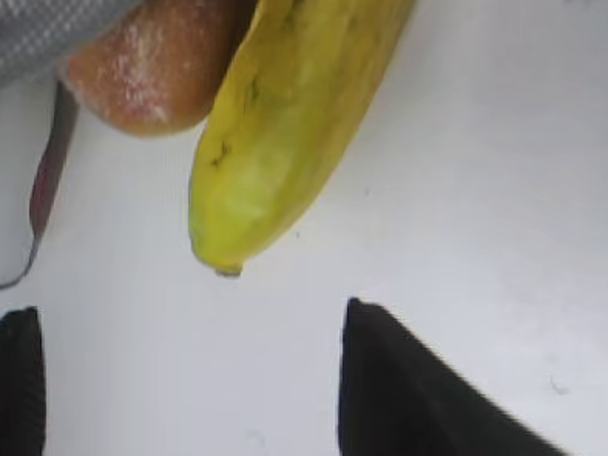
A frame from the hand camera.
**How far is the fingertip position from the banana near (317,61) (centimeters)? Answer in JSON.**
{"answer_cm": 9.4}

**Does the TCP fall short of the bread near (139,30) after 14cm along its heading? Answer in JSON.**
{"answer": false}

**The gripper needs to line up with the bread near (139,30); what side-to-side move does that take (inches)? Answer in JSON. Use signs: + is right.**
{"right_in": -0.4}

